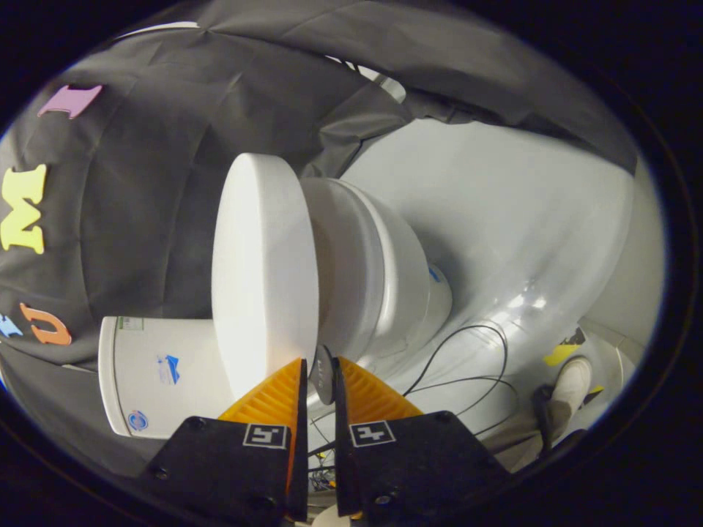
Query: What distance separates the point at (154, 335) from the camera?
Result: 38.6 centimeters
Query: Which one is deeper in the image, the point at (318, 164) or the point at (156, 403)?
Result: the point at (318, 164)
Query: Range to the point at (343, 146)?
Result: 87.3 centimeters
